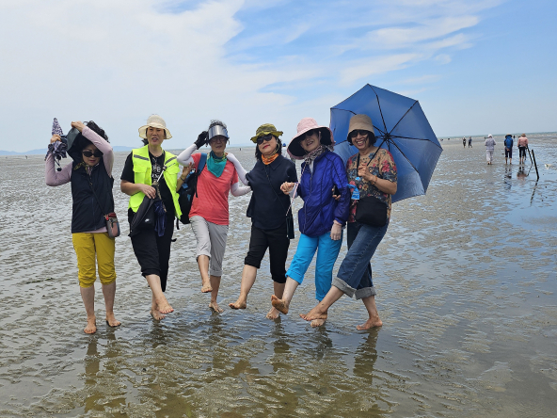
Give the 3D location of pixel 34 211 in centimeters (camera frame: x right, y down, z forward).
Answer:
(-801, 8, 1460)

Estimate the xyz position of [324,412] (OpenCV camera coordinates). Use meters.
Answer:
(0.32, 1.43, 3.22)

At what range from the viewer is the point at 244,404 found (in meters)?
3.34

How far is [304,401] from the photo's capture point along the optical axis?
337cm

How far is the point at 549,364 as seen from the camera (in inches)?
153

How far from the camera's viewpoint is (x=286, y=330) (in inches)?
189

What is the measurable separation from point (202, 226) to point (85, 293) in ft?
4.73

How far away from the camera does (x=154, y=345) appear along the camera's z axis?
14.6 feet

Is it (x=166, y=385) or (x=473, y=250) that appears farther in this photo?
(x=473, y=250)

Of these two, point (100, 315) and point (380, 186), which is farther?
point (100, 315)

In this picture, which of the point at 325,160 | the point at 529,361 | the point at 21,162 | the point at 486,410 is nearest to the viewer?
the point at 486,410

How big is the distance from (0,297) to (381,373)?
517 centimetres

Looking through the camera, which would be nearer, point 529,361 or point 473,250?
point 529,361

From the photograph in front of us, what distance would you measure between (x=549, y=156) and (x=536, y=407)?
36.8 m

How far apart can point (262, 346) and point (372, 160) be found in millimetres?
2100

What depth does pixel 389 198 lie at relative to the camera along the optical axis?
4.54 metres

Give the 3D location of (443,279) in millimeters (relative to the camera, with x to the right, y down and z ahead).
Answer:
(2355, 1001, 6603)

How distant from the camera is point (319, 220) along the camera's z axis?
4639 mm

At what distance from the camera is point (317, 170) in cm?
468

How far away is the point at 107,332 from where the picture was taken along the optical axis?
4.77 metres

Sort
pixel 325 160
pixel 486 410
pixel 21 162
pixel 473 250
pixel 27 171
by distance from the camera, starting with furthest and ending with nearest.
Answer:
1. pixel 21 162
2. pixel 27 171
3. pixel 473 250
4. pixel 325 160
5. pixel 486 410

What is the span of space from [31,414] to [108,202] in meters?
2.18

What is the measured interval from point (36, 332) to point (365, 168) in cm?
386
